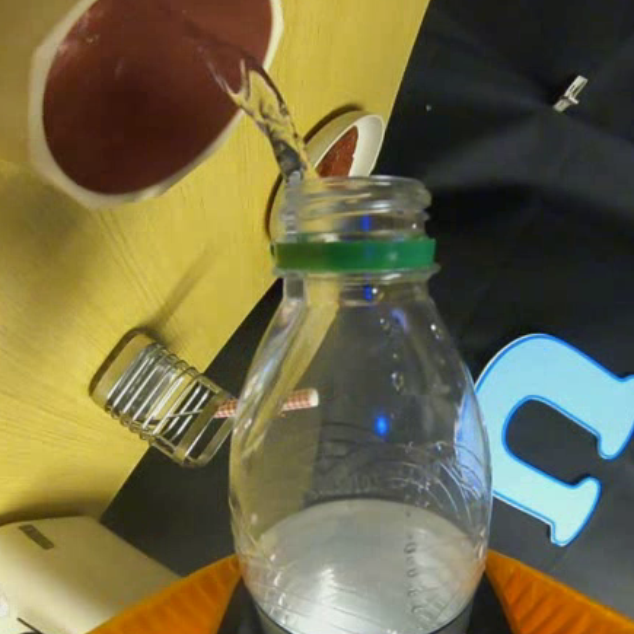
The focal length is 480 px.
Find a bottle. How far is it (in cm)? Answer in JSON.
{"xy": [360, 487], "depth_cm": 9.2}
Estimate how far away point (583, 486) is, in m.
0.679
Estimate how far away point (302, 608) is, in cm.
9.4
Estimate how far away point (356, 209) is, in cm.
8.7
